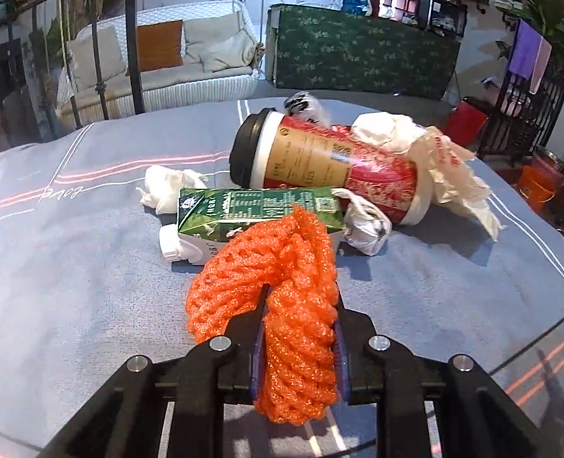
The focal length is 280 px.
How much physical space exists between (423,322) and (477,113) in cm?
176.8

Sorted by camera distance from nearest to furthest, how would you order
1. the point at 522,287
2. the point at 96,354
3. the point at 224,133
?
the point at 96,354, the point at 522,287, the point at 224,133

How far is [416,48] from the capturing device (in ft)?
6.449

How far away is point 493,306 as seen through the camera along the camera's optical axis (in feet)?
0.563

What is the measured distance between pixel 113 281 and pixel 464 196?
0.298 metres

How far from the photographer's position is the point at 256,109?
446mm

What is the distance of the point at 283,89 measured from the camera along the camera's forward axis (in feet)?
6.812

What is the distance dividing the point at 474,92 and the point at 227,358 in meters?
3.040

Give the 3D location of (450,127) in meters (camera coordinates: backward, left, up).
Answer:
(-1.518, -1.121, 0.679)

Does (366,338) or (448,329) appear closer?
(366,338)

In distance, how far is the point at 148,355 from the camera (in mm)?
153

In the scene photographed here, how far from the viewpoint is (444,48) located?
197.6 centimetres

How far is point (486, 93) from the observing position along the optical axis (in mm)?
1260

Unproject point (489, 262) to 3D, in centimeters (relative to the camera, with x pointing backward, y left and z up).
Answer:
(-20.8, -19.5, -3.4)

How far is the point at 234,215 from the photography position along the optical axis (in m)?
0.187

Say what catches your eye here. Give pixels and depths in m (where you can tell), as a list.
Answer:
- grey-blue tablecloth (74, 256): 0.204 m
- black lid (245, 149): 0.228 m
- white sofa (198, 87): 1.152 m
- orange foam net (282, 279)
- green counter (359, 53): 1.947 m
- green milk carton (250, 207): 0.191 m

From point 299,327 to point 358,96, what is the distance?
239.1 cm

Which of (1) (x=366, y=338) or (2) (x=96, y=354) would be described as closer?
(1) (x=366, y=338)
